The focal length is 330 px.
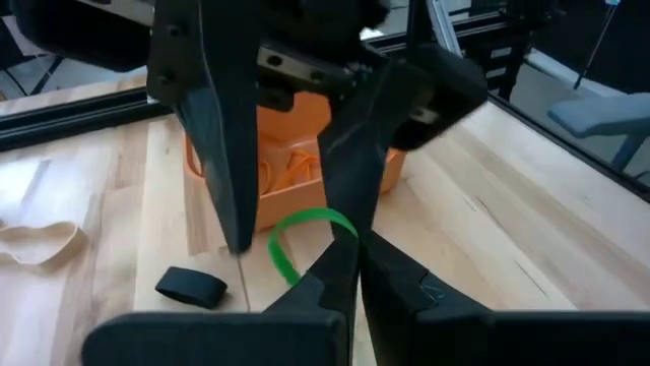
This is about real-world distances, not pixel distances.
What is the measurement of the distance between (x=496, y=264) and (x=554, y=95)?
234.0cm

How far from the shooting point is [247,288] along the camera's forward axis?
264 mm

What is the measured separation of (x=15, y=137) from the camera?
1.428 ft

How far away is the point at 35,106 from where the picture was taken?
0.506 meters

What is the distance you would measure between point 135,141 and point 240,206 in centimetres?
41.2

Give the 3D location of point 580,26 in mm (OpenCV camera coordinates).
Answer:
(1561, -983, 2013)

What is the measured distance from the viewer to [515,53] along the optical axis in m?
0.629

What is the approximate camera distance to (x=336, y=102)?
0.157 metres

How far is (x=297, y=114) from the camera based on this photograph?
14.74 inches

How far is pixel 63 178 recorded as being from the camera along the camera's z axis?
0.385m

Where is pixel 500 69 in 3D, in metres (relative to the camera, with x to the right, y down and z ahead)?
(0.338, -0.228, 0.641)

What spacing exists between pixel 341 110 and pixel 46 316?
287 millimetres

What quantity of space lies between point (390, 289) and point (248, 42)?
8.4cm

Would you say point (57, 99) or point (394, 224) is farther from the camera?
point (57, 99)

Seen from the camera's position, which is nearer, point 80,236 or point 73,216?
point 80,236

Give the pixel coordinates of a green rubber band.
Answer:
(296,241)

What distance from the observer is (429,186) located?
33.4 centimetres

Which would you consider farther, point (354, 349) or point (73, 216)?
point (73, 216)
